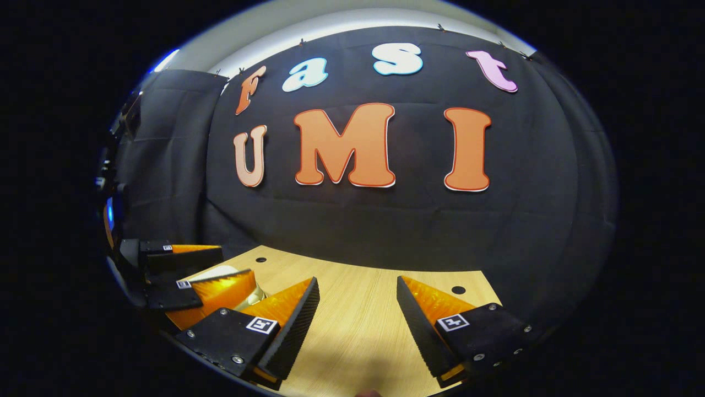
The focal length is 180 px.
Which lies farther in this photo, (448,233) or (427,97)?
(448,233)

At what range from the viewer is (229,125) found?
730 millimetres

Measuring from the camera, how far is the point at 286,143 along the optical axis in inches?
24.63

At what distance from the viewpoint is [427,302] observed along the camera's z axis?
0.095 meters

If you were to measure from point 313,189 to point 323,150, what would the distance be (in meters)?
0.165

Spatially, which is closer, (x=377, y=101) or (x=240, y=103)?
(x=377, y=101)

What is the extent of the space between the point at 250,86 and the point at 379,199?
3.302ft

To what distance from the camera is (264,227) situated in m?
0.771

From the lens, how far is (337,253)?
0.696m

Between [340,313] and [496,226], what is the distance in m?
0.600

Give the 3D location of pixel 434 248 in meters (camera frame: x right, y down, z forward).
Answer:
(0.280, 0.183, 0.568)

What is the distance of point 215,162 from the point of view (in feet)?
2.606

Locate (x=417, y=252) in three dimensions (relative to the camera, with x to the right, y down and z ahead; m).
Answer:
(0.223, 0.202, 0.592)

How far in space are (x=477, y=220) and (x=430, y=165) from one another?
26.8 cm

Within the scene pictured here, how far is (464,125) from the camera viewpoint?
1.389ft

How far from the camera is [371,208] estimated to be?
592 mm

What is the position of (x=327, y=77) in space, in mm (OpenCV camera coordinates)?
(-113, -564, 523)

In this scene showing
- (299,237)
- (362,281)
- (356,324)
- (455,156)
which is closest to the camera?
(356,324)

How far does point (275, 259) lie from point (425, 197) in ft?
2.268

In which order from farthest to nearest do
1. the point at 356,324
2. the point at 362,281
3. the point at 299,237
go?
the point at 299,237 > the point at 362,281 > the point at 356,324

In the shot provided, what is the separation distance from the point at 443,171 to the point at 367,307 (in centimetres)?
52.1

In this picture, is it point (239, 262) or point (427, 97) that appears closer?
point (427, 97)

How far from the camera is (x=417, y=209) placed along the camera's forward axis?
1.793 feet
